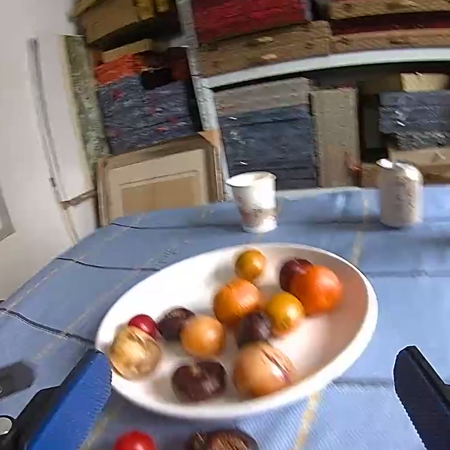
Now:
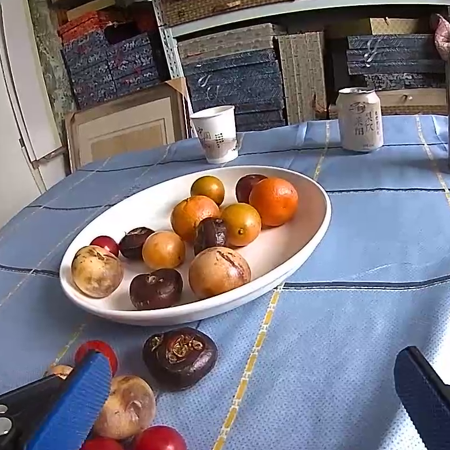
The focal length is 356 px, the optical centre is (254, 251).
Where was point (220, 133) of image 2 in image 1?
[259, 203]
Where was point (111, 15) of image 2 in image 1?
[146, 60]
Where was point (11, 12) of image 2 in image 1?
[47, 49]
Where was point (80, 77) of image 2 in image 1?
[114, 121]
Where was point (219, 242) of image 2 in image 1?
[263, 338]
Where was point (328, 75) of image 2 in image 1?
[360, 132]
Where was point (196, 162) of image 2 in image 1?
[232, 228]
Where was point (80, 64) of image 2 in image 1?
[115, 108]
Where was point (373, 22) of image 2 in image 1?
[405, 77]
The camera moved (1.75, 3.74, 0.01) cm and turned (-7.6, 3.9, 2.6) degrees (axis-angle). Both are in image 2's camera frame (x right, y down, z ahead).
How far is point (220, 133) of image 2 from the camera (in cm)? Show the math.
Match in image 1: (259, 203)
Lens distortion: too large to triangulate
Depth by eye ≈ 53.3 cm
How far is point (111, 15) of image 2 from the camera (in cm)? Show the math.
Match in image 1: (146, 60)
Lens distortion: too large to triangulate
Depth by eye ≈ 137.1 cm
